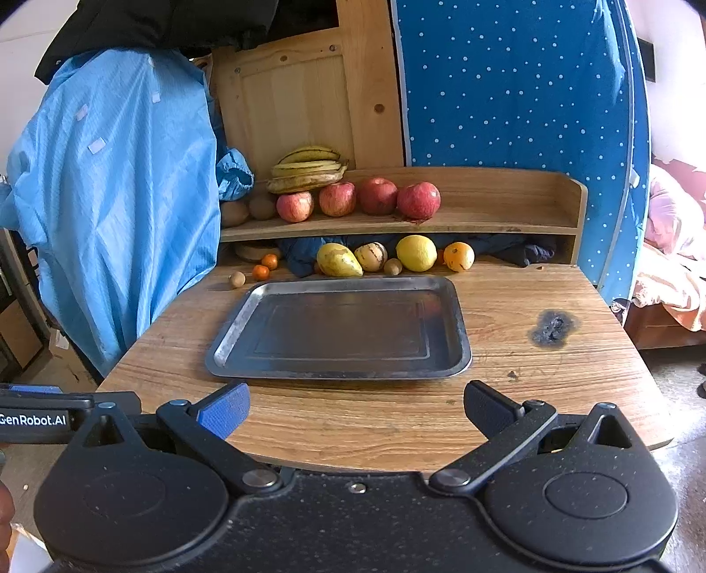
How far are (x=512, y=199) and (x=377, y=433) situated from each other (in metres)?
0.442

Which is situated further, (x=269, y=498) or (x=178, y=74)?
(x=178, y=74)

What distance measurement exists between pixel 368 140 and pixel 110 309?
0.547 meters

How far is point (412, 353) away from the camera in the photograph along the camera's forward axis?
14.26 inches

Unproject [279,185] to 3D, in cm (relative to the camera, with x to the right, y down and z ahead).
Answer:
(-13.0, -20.0, 52.2)

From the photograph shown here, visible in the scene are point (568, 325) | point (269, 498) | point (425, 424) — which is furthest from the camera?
point (568, 325)

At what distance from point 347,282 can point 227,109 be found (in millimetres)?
448

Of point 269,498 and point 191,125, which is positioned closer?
point 269,498

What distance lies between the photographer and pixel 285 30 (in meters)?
0.423

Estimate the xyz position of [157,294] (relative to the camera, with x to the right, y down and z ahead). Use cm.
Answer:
(-34.2, -1.7, 49.2)

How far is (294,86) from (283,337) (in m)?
0.446

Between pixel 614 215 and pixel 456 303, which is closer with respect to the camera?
pixel 456 303

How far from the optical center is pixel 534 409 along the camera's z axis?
0.082 metres

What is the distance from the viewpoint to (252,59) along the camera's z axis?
0.472 meters

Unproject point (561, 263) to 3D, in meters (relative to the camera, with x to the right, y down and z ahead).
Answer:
(0.342, -0.068, 0.473)

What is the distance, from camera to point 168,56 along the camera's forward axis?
0.400 metres

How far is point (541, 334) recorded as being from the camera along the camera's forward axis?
14.06 inches

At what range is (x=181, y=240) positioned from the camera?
1.695 feet

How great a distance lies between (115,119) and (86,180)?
0.110 m

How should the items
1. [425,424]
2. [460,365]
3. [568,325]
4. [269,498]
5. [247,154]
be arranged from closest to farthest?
[269,498]
[425,424]
[460,365]
[568,325]
[247,154]

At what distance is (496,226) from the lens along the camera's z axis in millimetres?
463

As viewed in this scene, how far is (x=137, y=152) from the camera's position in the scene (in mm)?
412

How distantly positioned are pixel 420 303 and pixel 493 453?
1.234 feet
